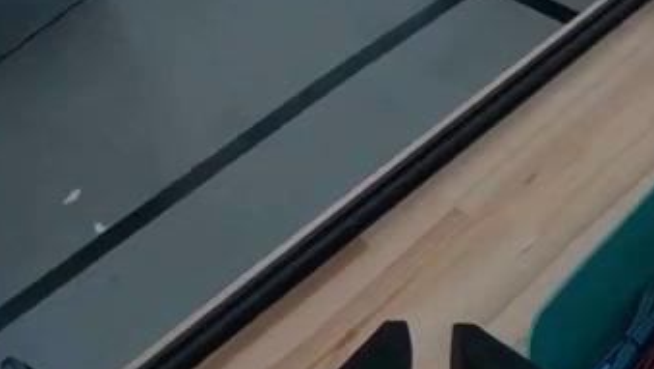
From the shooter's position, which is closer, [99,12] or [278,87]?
[278,87]

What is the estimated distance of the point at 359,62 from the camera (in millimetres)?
1958

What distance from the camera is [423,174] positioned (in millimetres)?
541

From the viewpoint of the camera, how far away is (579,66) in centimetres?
58.9

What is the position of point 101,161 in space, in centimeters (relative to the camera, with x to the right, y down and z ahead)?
(-66.4, -6.3, 192.7)

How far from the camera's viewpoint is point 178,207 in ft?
5.698

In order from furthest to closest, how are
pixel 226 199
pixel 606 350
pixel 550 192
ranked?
1. pixel 226 199
2. pixel 550 192
3. pixel 606 350

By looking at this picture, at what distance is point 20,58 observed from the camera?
7.753 feet

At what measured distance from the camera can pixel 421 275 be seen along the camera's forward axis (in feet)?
1.579

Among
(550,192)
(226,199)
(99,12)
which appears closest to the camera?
(550,192)

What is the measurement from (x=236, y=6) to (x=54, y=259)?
108.6 centimetres

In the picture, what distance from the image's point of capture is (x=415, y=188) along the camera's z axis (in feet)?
1.761

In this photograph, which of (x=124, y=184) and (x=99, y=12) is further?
(x=99, y=12)

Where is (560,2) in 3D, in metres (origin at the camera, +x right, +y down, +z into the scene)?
(0.728, -0.562, 1.946)

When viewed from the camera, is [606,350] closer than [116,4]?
Yes

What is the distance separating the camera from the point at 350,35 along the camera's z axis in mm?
2059

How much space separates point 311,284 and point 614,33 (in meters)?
0.390

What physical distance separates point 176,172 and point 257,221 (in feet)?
1.078

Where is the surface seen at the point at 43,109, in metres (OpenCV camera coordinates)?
(-0.917, -0.238, 2.145)

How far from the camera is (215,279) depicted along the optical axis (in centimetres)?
155.2

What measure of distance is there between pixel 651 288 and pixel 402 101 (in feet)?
4.762

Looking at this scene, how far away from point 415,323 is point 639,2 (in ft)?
1.364

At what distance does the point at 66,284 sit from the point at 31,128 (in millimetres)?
681
